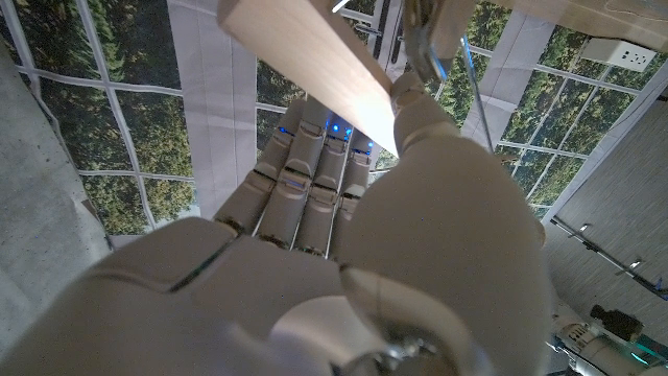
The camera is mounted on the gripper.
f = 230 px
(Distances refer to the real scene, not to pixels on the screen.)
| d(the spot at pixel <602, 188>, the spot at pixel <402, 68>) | 1942 mm |
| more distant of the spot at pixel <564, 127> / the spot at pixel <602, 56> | the spot at pixel <564, 127> |
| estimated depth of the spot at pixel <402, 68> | 550 mm |
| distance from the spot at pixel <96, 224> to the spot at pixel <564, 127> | 1442 mm |
